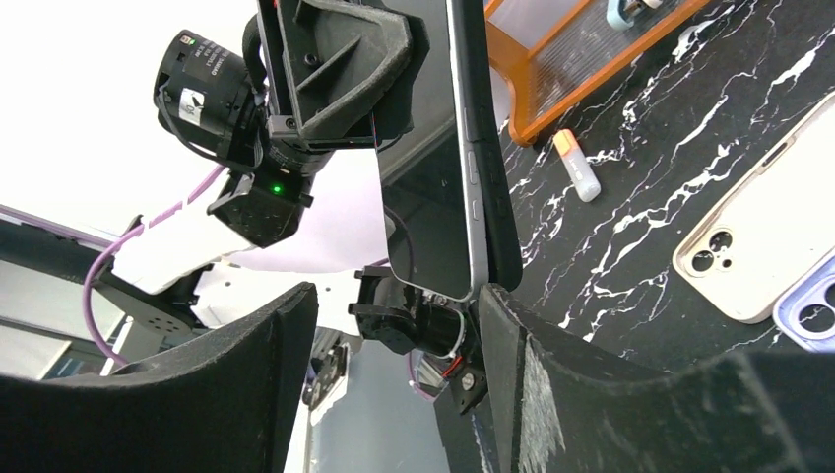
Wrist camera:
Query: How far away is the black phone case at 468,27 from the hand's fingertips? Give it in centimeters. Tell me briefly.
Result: 9.0cm.
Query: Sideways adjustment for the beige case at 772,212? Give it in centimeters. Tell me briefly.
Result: 24.2cm to the right, roughly.
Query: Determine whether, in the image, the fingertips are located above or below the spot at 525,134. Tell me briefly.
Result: The fingertips appear below the spot at 525,134 in the image.
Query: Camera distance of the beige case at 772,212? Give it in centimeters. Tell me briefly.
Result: Its depth is about 27.7cm.
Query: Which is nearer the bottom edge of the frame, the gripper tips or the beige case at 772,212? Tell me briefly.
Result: The gripper tips are nearer the bottom of the frame than the beige case at 772,212.
